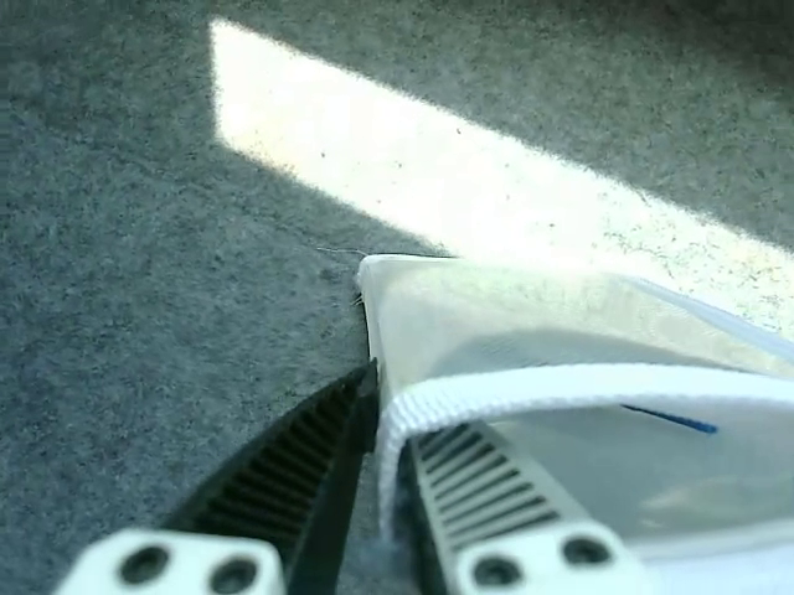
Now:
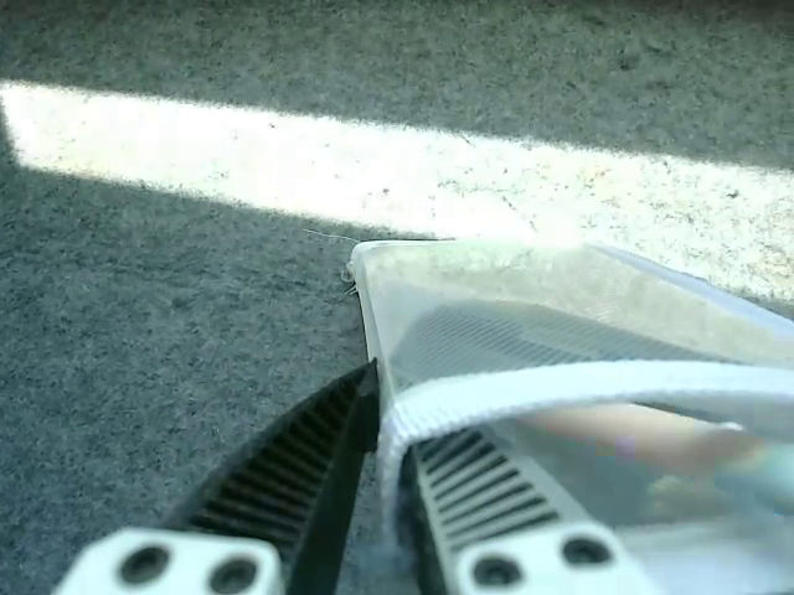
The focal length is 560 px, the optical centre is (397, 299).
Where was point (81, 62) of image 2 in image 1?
[296, 21]
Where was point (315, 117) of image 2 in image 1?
[502, 134]
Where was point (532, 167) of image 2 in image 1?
[705, 245]
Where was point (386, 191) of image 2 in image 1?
[552, 226]
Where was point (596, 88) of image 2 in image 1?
[789, 185]
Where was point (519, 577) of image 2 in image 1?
on the gripper
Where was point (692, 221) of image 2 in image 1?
out of view
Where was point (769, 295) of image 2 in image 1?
out of view
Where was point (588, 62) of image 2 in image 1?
[787, 157]
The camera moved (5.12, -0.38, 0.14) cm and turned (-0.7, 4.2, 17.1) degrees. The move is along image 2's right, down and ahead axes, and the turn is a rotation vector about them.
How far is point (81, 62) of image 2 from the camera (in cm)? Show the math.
In image 1: (296, 21)
Lens distortion: small
With the camera's turn undone = (296, 21) rotated by (0.7, -4.2, -17.1) degrees = (172, 56)
Shift in x = 172 - 81 = 91 px
Pixels from centre = 172 - 397 = -225 px
Depth = (focal length * move right - pixels from centre * move ahead) / shift = (560 * 5.12 - (-225) * 0.14) / 91 = (2867.2 - (-31.5)) / 91 = 2898.7 / 91 = 31.9 cm
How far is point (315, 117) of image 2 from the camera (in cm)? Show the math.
In image 1: (502, 134)
Lens distortion: small
With the camera's turn undone = (502, 134) rotated by (0.7, -4.2, -17.1) degrees = (407, 110)
Shift in x = 407 - 315 = 92 px
Pixels from centre = 407 - 397 = 10 px
Depth = (focal length * move right - pixels from centre * move ahead) / shift = (560 * 5.12 - 10 * 0.14) / 92 = (2867.2 - 1.4) / 92 = 2865.8 / 92 = 31.2 cm
